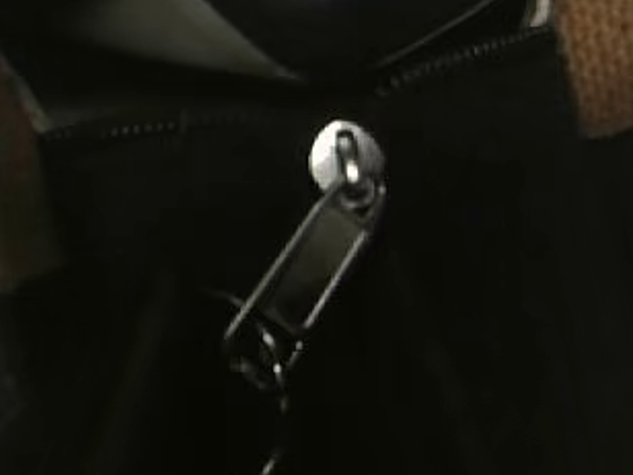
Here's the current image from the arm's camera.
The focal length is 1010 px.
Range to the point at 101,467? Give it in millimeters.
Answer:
80 mm
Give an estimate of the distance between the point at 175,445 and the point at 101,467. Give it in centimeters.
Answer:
3.0 cm
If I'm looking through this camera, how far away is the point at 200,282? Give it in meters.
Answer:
0.116 m
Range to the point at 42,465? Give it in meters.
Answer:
0.080 m
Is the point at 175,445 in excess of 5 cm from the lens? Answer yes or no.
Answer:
yes
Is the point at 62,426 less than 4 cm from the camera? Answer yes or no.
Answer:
no
